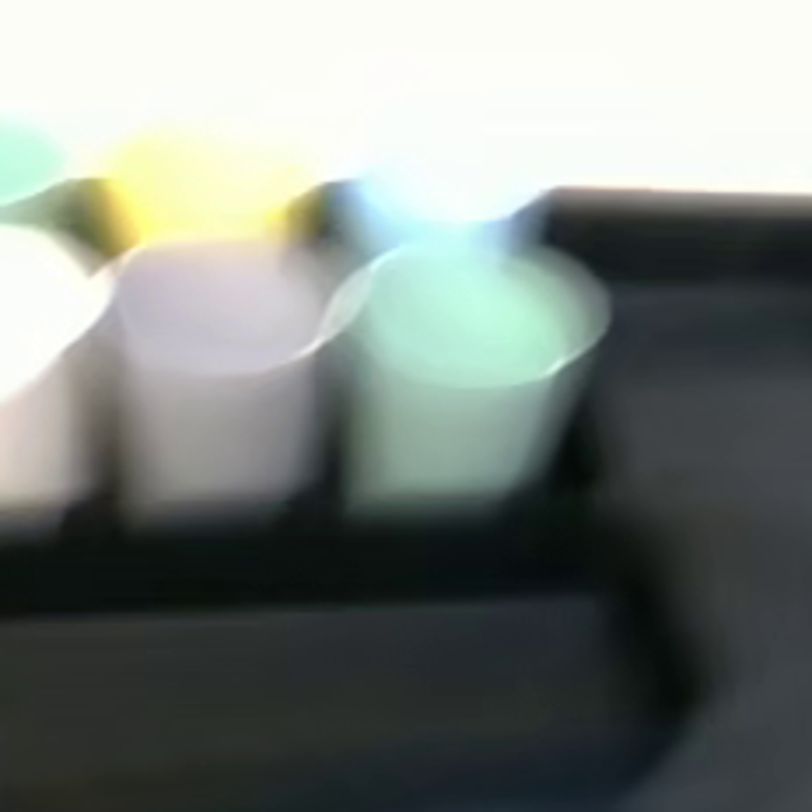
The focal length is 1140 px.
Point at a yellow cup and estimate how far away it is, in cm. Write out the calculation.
Pixel: (197, 183)
Edge pixels: (103, 192), (313, 179)
Span in pixels = √((313 − 103)² + (192 − 179)²) = 210 px
Actual span ≈ 7.7 cm
Distance from the camera = focal length × actual span ÷ span in pixels = 1140 × 7.7 ÷ 210 = 41.8 cm
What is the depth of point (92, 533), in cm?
34.3
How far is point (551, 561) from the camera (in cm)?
38.4
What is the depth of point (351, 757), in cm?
34.2
